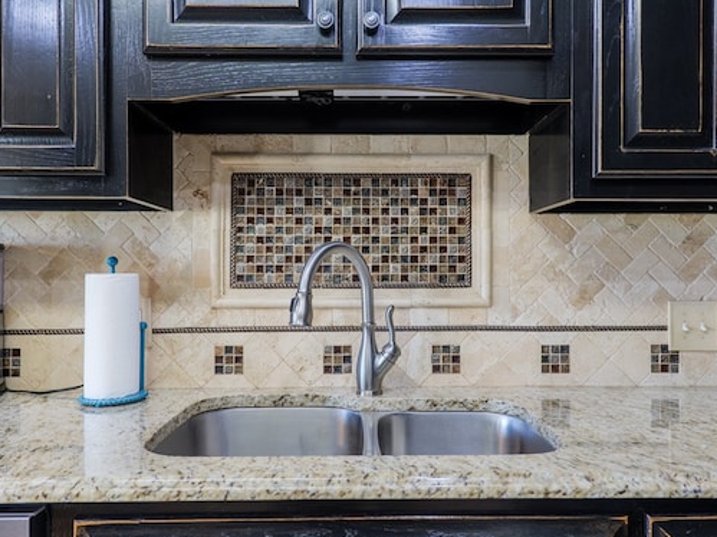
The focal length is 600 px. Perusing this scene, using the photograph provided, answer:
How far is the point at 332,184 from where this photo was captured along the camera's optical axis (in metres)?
1.43

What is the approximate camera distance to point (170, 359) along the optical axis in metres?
1.43

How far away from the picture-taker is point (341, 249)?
1298 mm

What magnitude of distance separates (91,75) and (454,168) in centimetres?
81

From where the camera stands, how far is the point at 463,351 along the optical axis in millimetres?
1439

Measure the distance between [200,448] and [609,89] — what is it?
110 centimetres

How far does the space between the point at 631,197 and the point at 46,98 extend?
3.63 ft

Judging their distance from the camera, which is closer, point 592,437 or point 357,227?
point 592,437

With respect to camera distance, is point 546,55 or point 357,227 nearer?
point 546,55

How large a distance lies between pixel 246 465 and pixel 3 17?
93 cm

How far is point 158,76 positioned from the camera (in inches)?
43.9

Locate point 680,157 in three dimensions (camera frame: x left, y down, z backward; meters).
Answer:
(-0.60, -0.21, -1.10)

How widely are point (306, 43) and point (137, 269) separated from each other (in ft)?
2.23

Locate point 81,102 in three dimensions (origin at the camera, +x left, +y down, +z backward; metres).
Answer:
(0.51, -0.31, -1.10)

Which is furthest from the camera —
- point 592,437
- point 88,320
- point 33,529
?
point 88,320

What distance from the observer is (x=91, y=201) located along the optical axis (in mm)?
1333

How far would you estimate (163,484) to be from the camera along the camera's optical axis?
0.84 metres

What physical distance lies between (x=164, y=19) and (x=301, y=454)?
942 millimetres

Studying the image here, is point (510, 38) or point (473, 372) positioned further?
point (473, 372)

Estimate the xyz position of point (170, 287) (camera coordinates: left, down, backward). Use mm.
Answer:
(450, 46, -1423)

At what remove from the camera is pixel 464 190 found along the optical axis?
1440 mm

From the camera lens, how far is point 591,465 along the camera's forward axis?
2.91ft

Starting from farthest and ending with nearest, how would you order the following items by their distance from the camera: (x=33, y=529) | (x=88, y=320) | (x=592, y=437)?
(x=88, y=320), (x=592, y=437), (x=33, y=529)
